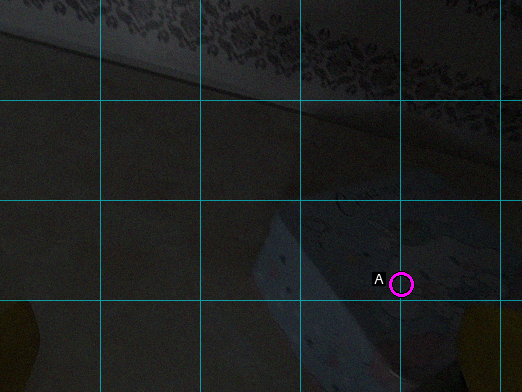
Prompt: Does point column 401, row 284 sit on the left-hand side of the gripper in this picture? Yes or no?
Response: no

